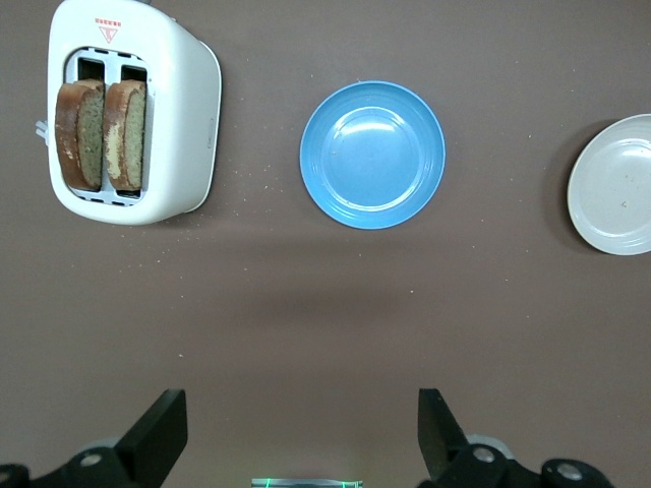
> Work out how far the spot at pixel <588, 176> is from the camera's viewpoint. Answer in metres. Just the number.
0.557
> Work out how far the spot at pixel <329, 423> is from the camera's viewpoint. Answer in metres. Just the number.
0.663
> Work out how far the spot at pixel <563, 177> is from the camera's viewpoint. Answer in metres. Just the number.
0.567
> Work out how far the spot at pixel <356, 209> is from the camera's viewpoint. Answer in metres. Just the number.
0.566
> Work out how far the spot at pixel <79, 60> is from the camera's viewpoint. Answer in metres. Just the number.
0.383
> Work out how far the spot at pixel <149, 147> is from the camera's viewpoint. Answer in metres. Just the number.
0.396
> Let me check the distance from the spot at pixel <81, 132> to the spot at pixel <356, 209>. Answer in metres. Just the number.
0.341
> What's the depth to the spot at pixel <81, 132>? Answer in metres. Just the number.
0.362
